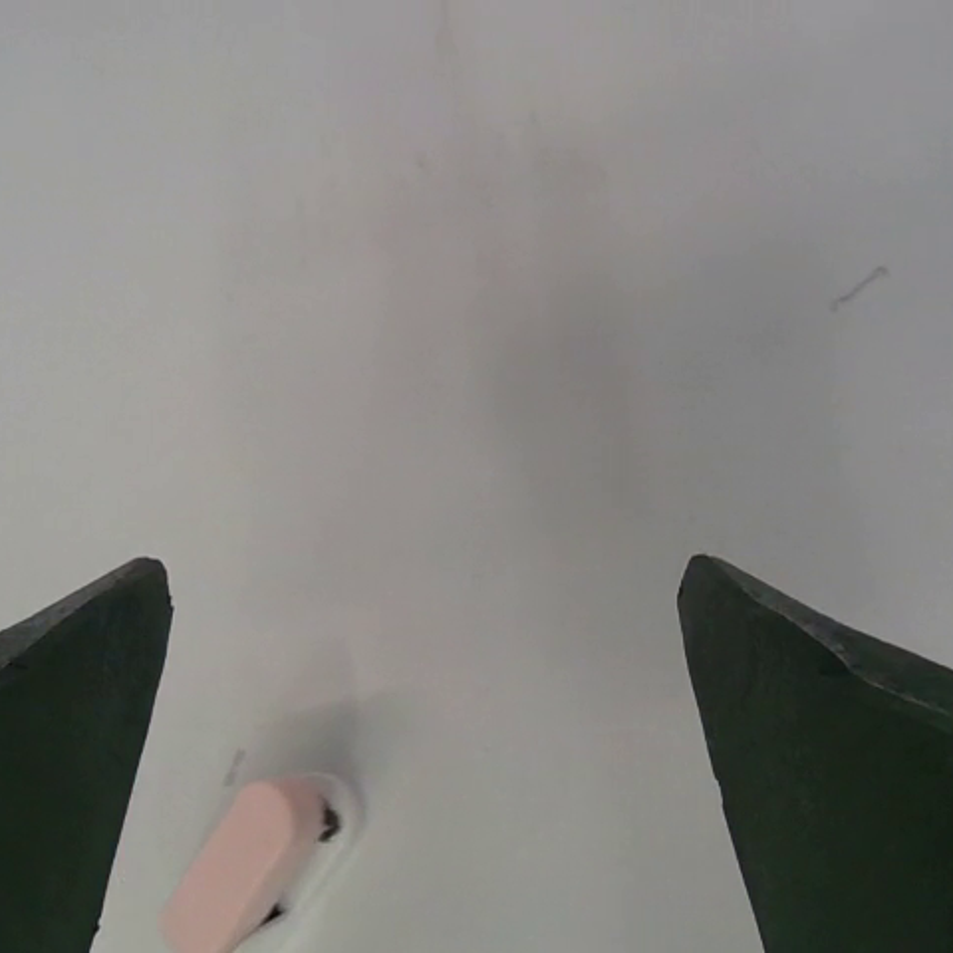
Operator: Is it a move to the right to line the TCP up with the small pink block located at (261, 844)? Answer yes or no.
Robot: No.
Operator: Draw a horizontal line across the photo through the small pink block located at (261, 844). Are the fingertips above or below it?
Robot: Above.
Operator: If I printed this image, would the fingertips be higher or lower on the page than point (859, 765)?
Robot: Higher.
